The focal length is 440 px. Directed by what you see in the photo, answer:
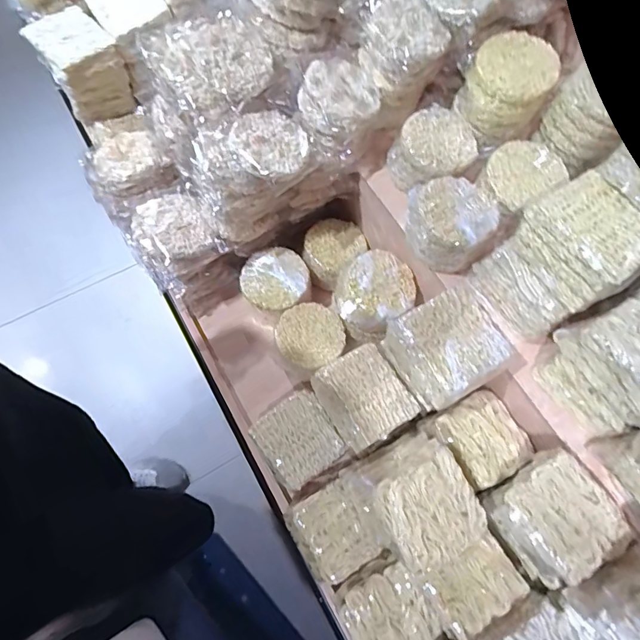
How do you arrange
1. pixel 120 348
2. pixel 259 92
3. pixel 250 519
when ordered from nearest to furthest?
pixel 259 92
pixel 250 519
pixel 120 348

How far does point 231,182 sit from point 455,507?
514 millimetres

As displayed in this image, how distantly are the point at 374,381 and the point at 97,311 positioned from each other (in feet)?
4.157

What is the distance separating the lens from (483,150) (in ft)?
2.312

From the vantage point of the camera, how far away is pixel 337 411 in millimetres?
608

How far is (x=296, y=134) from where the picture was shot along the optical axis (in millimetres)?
648

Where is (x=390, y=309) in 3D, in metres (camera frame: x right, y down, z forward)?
(0.107, -0.016, 0.672)

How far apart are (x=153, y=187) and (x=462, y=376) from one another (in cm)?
59.4

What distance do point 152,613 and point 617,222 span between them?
79.2 centimetres

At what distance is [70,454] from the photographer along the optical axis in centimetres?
68.9

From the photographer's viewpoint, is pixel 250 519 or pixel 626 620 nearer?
pixel 626 620

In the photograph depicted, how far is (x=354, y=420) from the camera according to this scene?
0.597 meters

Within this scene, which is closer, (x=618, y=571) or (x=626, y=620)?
(x=626, y=620)

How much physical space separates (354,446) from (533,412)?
27.2 centimetres

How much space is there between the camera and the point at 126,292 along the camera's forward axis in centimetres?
154.8

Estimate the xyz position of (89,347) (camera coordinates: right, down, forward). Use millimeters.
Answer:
(-802, 94, 1536)

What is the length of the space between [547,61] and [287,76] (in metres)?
0.368

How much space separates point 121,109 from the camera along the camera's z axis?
869 mm

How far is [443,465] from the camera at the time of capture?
52.3 centimetres

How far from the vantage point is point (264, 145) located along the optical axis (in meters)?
0.617

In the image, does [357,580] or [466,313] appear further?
[357,580]

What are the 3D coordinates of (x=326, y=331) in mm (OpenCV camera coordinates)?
(11, 19, 742)

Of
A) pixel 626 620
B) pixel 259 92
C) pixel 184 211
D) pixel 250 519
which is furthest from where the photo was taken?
pixel 250 519
